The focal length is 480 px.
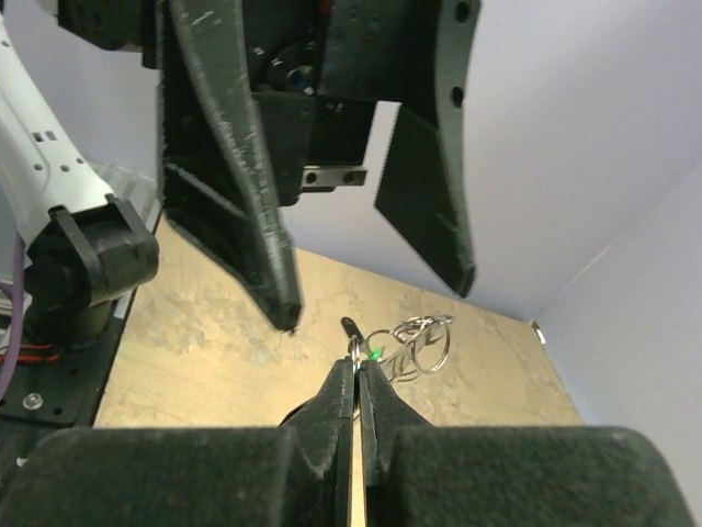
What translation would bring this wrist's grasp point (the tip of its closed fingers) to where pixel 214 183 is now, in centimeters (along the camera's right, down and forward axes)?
(-4.8, -5.5, 1.5)

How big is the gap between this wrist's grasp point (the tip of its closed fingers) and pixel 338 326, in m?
0.52

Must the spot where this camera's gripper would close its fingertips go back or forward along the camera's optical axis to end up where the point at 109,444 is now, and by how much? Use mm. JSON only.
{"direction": "back", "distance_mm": 113}

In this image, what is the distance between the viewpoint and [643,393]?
732 millimetres

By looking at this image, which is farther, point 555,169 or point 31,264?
point 555,169

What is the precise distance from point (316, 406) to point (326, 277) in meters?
0.64

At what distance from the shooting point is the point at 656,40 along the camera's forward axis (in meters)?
0.64

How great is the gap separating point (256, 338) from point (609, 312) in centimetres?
63.0

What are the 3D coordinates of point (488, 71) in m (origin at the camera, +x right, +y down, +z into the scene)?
(0.188, -0.261, 0.646)

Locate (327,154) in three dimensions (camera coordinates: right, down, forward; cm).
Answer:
(-1.1, -5.0, 21.9)

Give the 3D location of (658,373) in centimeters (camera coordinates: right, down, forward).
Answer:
(47.9, 17.2, 72.0)

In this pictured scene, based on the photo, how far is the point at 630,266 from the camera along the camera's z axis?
822mm

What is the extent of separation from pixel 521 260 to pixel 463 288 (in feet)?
2.45

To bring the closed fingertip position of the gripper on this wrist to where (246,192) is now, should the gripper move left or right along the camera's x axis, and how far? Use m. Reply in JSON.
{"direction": "left", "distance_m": 0.034}

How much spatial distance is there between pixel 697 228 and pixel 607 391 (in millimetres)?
300

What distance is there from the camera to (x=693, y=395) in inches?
26.23

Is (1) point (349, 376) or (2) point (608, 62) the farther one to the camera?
(2) point (608, 62)

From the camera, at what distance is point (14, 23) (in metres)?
0.56

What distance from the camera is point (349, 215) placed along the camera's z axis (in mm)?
756

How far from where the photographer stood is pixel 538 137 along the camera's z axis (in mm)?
717

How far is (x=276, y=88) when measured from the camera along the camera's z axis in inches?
6.97

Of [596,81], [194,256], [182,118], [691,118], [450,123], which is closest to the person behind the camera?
[182,118]

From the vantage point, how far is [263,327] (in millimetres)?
594

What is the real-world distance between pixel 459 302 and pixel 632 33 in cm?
49.0

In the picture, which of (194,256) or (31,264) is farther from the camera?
(194,256)

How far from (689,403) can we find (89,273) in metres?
0.78

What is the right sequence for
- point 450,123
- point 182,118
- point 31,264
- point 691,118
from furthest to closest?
point 691,118
point 31,264
point 450,123
point 182,118
